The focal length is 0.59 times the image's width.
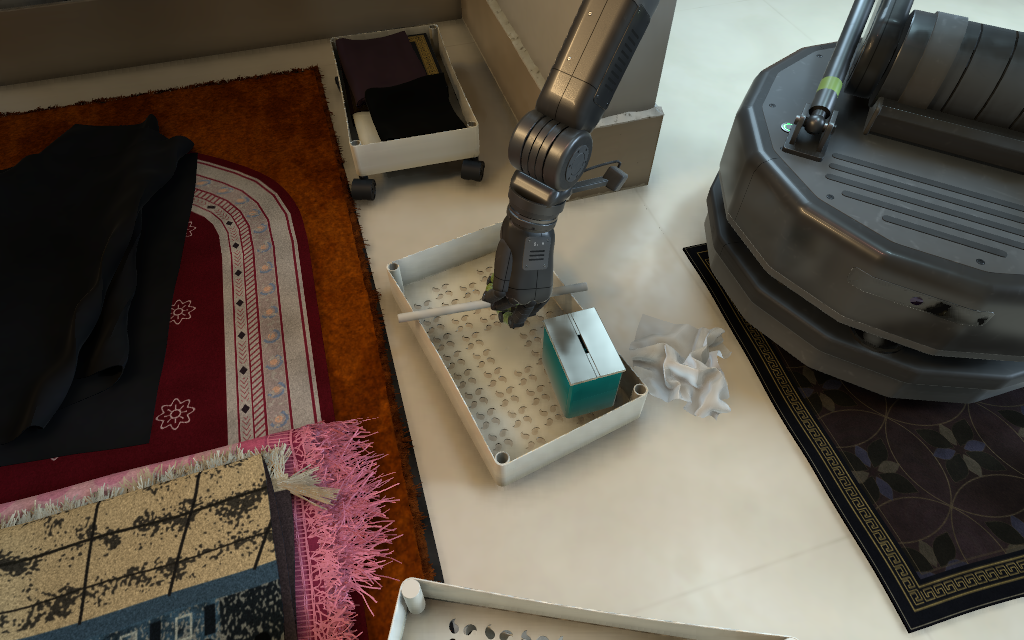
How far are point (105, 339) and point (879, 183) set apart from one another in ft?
3.29

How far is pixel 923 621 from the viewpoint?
2.137ft

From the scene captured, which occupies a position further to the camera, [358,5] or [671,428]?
[358,5]

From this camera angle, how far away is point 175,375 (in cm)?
82.7

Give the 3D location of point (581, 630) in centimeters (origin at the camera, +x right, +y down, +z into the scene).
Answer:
(6.6, 29.7, 58.7)

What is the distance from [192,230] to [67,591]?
0.57 metres

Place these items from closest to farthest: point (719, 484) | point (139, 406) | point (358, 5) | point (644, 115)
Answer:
point (719, 484) < point (139, 406) < point (644, 115) < point (358, 5)

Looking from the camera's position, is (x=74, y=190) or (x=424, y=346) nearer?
(x=424, y=346)

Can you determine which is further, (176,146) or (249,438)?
(176,146)

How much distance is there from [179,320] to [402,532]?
0.47 m

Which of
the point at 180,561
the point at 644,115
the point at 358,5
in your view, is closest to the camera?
the point at 180,561

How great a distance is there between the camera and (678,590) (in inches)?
26.49

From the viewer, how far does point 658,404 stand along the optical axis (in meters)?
0.82

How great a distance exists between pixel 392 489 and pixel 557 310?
0.35 m

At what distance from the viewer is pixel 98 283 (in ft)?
2.88

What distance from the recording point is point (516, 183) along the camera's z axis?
684mm

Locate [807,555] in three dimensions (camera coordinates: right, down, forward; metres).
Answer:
(0.335, 0.267, 0.696)

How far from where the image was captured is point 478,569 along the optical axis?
686mm

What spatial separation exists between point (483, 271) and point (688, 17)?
0.94 m

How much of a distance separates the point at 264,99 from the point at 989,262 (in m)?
1.22

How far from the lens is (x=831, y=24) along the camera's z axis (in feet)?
4.74

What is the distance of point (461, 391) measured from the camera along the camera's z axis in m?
0.82

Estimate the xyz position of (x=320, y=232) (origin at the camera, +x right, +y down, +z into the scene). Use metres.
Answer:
(-0.312, -0.143, 1.002)
